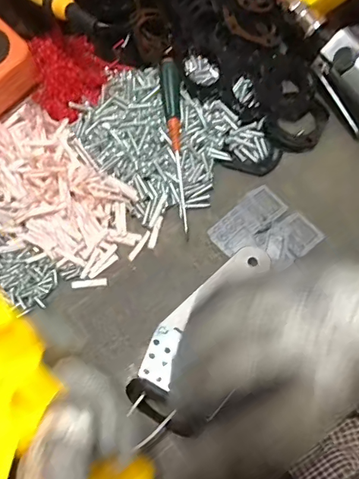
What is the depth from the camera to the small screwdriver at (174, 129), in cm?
36.5
